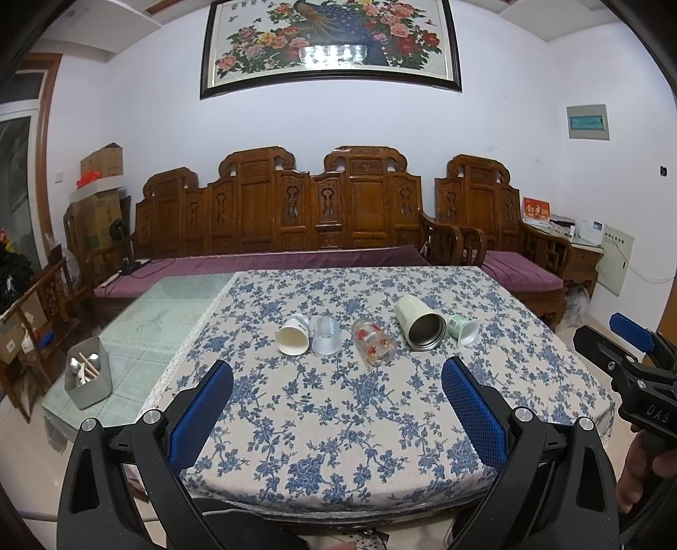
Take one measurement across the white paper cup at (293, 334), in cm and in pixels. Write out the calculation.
True span ≈ 6.9 cm
Endpoints: (276, 334), (309, 334)
Span in pixels = 309 − 276 = 33 px
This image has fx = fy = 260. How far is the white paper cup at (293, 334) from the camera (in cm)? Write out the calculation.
Depth = focal length × true span / span in pixels = 260 × 6.9 / 33 = 54.4 cm
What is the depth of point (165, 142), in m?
1.403
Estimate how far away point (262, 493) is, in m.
0.258
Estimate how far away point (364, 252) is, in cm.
146.8
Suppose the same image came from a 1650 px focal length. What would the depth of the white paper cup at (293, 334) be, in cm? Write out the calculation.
Depth = focal length × true span / span in pixels = 1650 × 6.9 / 33 = 345.0 cm
